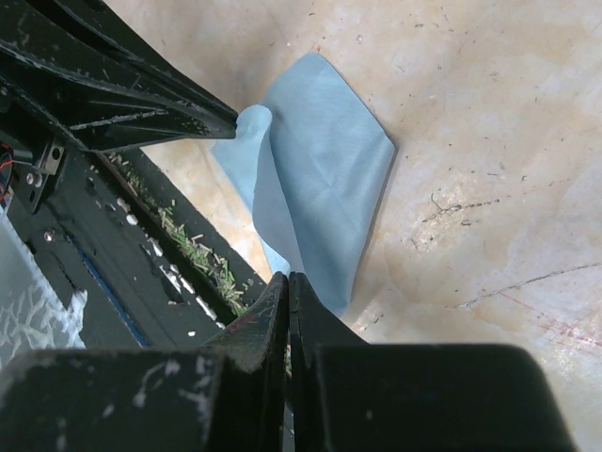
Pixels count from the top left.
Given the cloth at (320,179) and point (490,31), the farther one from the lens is the cloth at (320,179).
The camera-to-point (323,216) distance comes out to 0.188 metres.
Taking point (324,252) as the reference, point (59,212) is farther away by 0.124 metres.
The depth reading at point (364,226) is 0.180 metres.
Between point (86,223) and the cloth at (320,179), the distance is 0.210 metres.
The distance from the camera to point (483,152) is 0.154 metres.
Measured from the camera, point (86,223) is 0.293 metres away.
